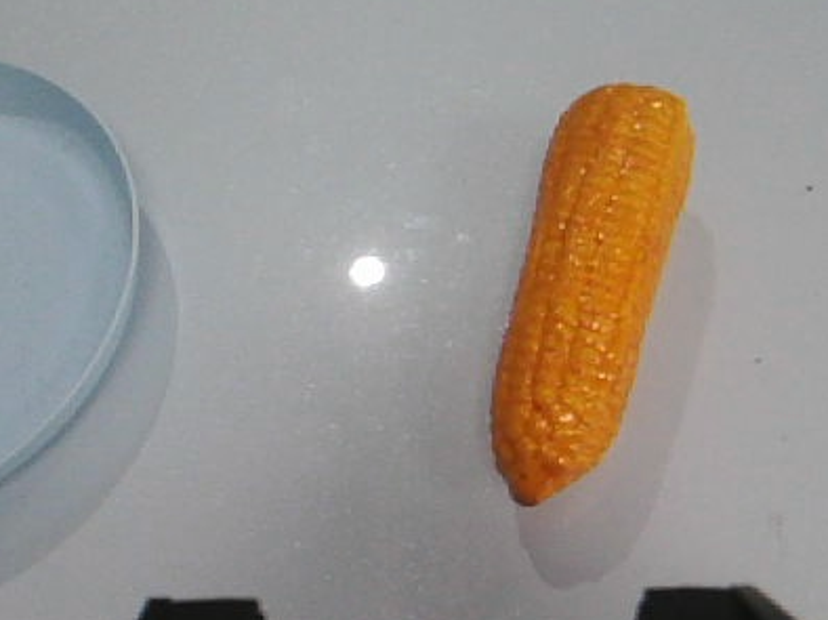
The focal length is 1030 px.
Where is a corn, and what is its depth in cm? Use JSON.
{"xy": [618, 156], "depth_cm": 30.3}
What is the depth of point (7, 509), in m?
0.329
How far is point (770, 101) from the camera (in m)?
0.360
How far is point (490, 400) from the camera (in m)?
0.300
